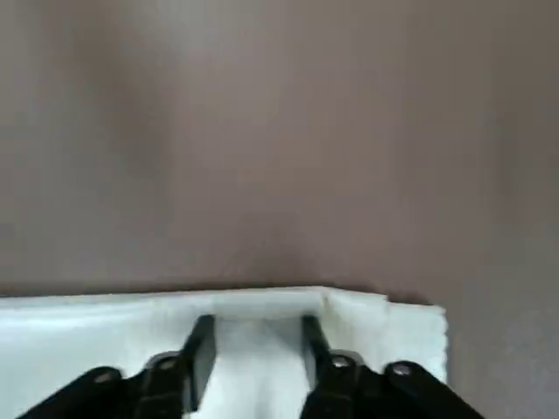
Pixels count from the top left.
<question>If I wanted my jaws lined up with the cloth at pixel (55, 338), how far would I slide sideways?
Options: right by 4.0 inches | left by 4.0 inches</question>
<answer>left by 4.0 inches</answer>
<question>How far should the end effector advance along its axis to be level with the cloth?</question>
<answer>0.3 inches</answer>
